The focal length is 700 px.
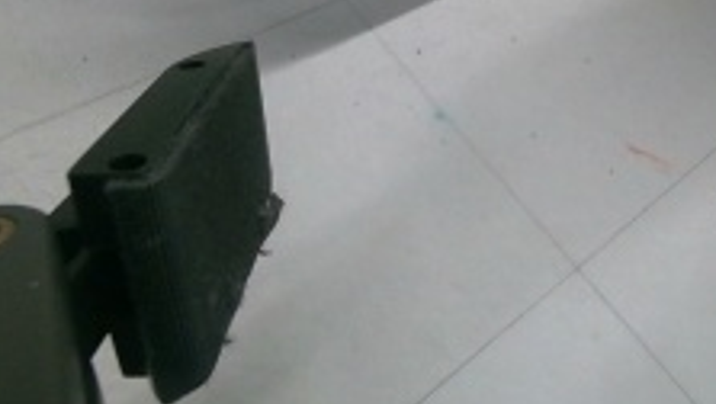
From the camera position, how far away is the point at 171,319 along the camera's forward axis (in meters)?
0.082

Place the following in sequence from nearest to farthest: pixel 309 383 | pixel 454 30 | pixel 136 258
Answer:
pixel 136 258, pixel 309 383, pixel 454 30

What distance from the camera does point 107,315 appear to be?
3.24 inches

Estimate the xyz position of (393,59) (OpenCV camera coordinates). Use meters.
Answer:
(0.009, -0.037, 0.179)

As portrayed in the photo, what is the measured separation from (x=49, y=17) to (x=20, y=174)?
0.041m

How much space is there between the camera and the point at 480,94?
7.01 inches

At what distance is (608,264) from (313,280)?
6.9 cm

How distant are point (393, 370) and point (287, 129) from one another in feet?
0.197

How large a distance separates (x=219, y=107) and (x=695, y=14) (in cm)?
17.5

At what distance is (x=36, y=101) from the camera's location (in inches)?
6.27

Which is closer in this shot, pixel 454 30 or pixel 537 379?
pixel 537 379

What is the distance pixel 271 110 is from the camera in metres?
0.167

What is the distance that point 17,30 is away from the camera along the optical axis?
16.6cm

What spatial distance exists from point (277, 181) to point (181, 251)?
0.080 meters

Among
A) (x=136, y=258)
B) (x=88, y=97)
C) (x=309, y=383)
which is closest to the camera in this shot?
(x=136, y=258)

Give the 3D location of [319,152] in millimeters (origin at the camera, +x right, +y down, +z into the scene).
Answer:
(-8, -12, 163)

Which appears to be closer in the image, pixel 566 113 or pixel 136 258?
pixel 136 258

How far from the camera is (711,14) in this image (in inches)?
8.16

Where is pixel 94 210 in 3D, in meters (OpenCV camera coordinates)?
(-0.027, 0.001, 0.078)

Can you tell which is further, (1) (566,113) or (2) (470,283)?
(1) (566,113)

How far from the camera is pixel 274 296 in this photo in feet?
0.481

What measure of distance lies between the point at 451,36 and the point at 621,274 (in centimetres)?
7.7

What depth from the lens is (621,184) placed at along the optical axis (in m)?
0.172
